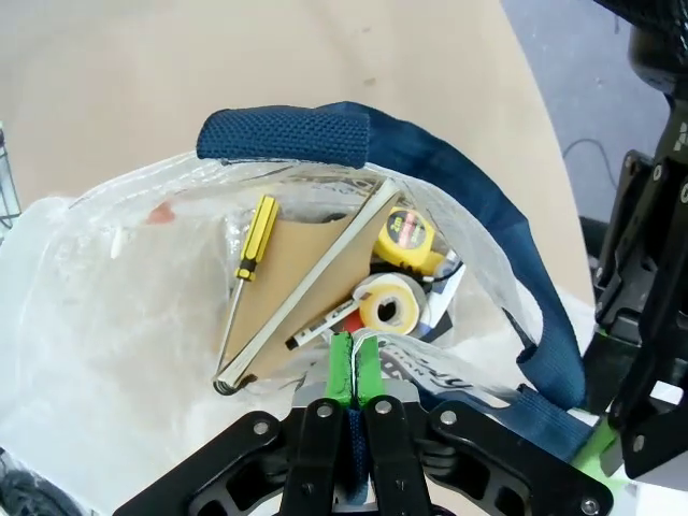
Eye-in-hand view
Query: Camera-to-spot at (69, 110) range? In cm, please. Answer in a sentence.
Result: It's about 33.5 cm away.
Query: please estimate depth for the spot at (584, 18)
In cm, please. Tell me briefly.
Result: 133.6 cm or so.
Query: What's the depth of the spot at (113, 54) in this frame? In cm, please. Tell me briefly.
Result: 33.4 cm, roughly.
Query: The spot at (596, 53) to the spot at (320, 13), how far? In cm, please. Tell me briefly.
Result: Just about 172.4 cm.
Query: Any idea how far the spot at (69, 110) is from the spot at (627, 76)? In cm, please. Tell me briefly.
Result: Approximately 214.2 cm.
